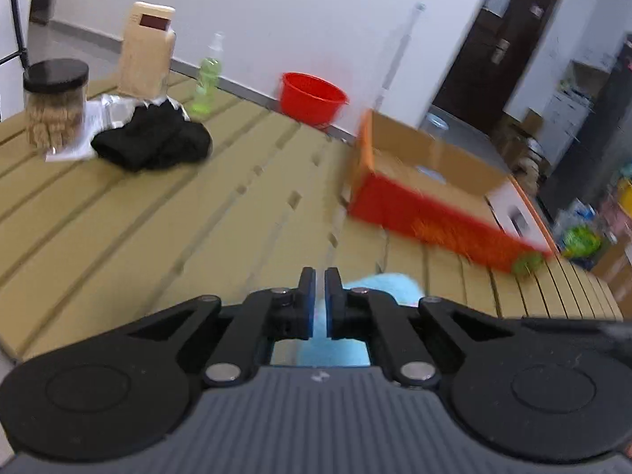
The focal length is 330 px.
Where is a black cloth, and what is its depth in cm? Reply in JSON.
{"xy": [158, 138], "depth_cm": 33.9}
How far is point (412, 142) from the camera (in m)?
0.58
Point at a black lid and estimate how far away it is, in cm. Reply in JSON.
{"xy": [51, 76], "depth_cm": 26.2}
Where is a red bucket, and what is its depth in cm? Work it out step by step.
Pixel: (311, 100)
Edge pixels: (282, 89), (337, 111)
Span in pixels = sqrt((337 - 282)**2 + (111 - 89)**2) = 59 px
Real span ~ 27.3 cm
Depth = focal length * real span / span in pixels = 330 * 27.3 / 59 = 152.7 cm
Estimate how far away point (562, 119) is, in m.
2.86
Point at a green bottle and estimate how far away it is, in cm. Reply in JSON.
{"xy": [209, 70], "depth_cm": 46.0}
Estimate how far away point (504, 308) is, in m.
0.37
